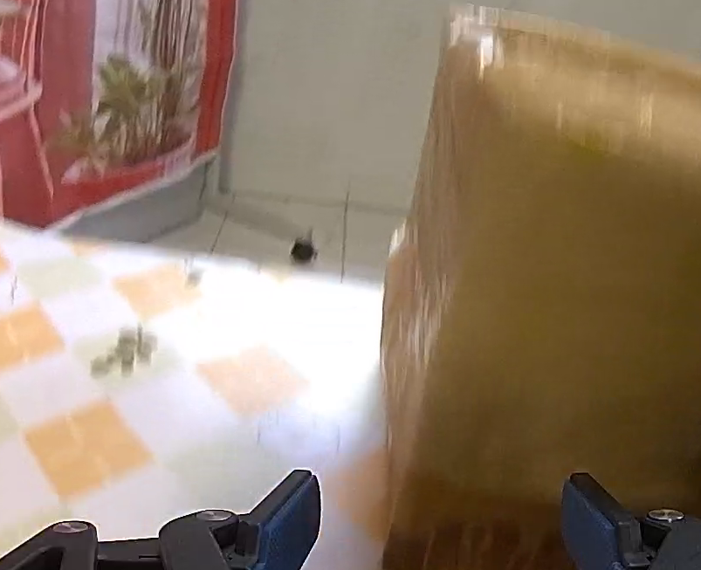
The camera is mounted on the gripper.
Check: pixel 331,159 nearer than 120 cm to camera? (yes/no)
=> No
I want to know how far pixel 245,87 is from the camera.
=> 154.9 cm
Compute the depth of pixel 113,318 in camera coordinates.
=> 40.3 cm
distance camera pixel 374,363
=> 40.2 cm
Which object has the greater depth, pixel 79,378 or pixel 36,223?
=> Pixel 36,223
